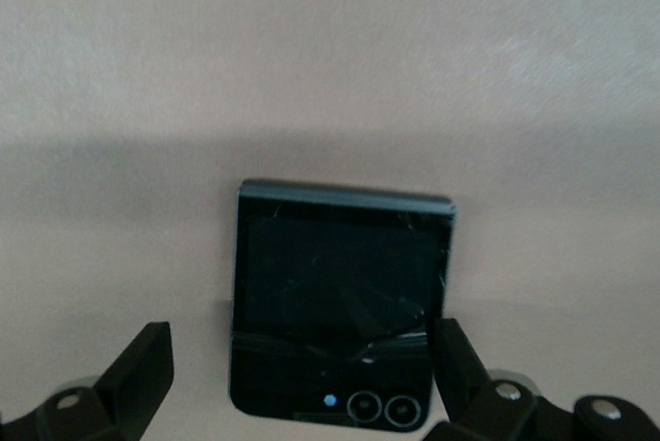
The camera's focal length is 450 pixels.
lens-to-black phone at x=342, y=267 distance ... 6 inches
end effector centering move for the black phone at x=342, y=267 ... right: 1 inch, then up: 1 inch
